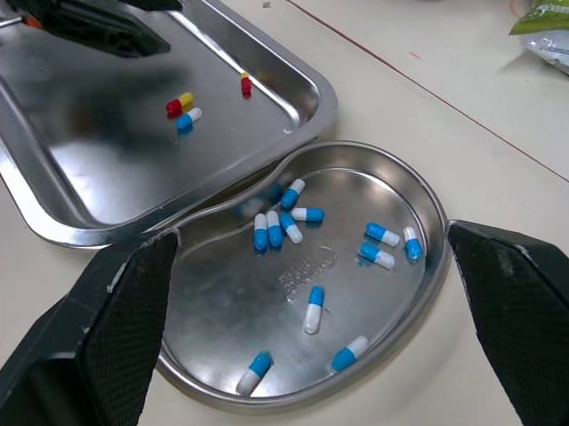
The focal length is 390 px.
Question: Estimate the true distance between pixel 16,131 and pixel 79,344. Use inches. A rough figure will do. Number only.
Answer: 10

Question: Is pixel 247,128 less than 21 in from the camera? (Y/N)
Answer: Y.

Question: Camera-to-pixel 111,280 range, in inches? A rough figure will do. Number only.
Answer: 3

